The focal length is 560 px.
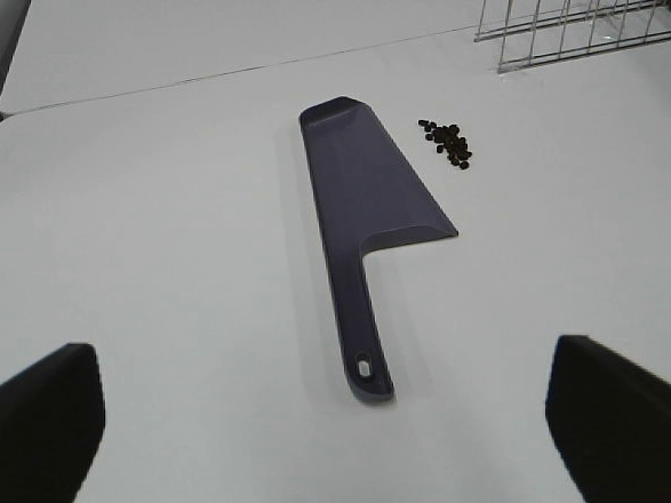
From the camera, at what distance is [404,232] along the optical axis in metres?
0.500

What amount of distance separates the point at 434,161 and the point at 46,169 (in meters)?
0.405

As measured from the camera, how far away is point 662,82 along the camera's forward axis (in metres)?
0.619

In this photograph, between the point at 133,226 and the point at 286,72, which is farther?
the point at 286,72

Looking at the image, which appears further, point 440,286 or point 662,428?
point 440,286

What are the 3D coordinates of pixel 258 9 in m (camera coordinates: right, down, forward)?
(-0.108, -0.341, 0.786)

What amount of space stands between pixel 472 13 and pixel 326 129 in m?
0.301

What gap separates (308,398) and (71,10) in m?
0.720

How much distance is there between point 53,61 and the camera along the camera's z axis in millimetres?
730

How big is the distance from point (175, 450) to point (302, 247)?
0.194 m

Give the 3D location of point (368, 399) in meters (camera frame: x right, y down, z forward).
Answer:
(0.023, 0.105, 0.405)

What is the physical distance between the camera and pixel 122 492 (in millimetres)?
376

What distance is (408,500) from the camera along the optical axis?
0.361m

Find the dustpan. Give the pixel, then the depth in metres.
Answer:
(366, 199), 0.527 metres

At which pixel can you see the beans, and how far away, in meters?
(446, 143), 0.578 meters

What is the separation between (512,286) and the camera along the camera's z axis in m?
0.460

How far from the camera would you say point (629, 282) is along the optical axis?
455mm

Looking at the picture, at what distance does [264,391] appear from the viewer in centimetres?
41.4

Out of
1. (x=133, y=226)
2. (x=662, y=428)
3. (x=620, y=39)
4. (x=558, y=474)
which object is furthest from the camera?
(x=620, y=39)
